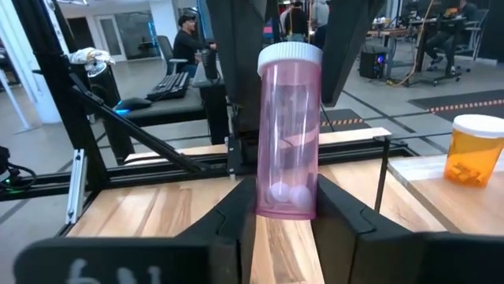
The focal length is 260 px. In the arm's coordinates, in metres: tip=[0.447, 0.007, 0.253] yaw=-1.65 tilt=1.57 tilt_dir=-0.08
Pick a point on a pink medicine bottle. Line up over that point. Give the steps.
Pink medicine bottle: pixel (287, 135)
Where the gripper would land: (280, 186)
Gap right in the picture ≈ 0.004 m
Gap up in the picture ≈ -0.009 m (measured in the arm's xy plane; from this camera angle, the point appears above the landing spot)
Picture right, in the arm's axes = (cos(yaw), sin(yaw)) = (cos(-1.65), sin(-1.65)) = (-0.079, -0.997)
Picture up, in the arm's axes = (-sin(yaw), cos(yaw)) = (0.997, -0.079)
Move = gap right * picture right + gap up * picture up = 0.004 * (-0.079, -0.997) + (-0.009) * (0.997, -0.079) = (-0.009, -0.003) m
New position = tip + move = (0.447, 0.007) + (-0.009, -0.003) = (0.438, 0.004) m
Distance to move = sqrt((-0.009)^2 + (-0.003)^2) = 0.009 m
Lined up before moving (within 0.02 m)? 0.009 < 0.02, so yes
